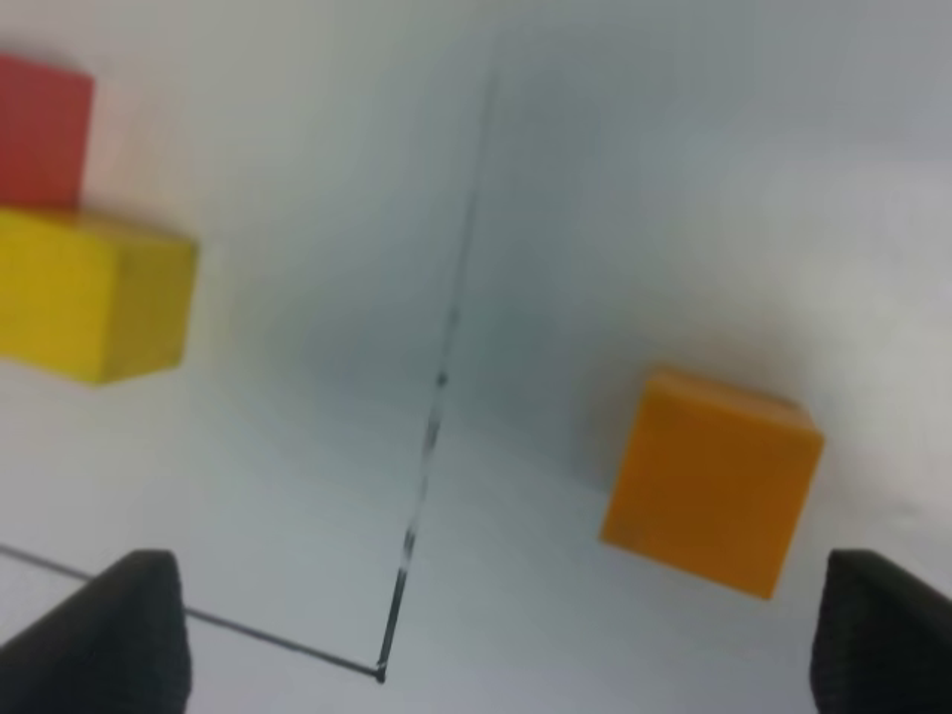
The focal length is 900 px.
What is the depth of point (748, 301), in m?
0.229
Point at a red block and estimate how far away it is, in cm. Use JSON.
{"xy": [45, 100], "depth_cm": 26.0}
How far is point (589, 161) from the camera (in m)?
0.232
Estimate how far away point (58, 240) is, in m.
0.243
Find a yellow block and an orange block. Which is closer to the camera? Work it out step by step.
Yellow block: pixel (94, 286), depth ≈ 24.2 cm
Orange block: pixel (722, 457), depth ≈ 20.3 cm
Compare the depths: 20.3 < 24.2
Closer to the camera: orange block
